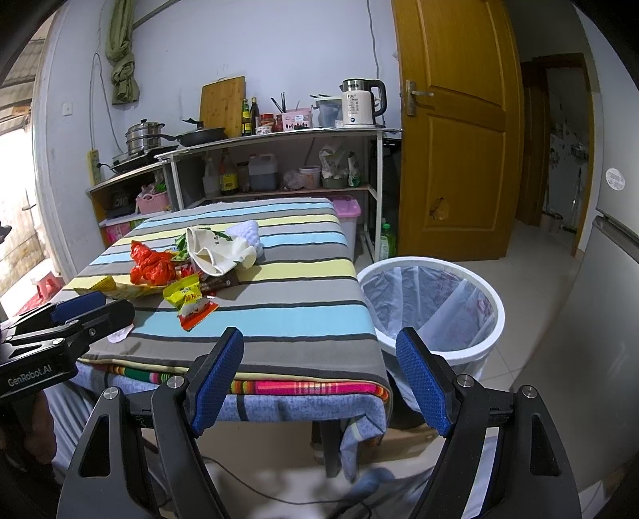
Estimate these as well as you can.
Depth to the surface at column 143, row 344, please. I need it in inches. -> I'd estimate 8.1 in.
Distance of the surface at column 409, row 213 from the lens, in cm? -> The surface at column 409, row 213 sits about 118.7 cm away.
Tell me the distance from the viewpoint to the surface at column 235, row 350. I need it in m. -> I'd estimate 0.102 m.
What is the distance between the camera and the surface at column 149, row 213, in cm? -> The camera is 108.1 cm from the surface at column 149, row 213.
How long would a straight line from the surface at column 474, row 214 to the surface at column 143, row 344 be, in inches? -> Best guess: 59.0 in.
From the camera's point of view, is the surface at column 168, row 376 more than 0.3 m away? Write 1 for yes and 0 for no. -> 0
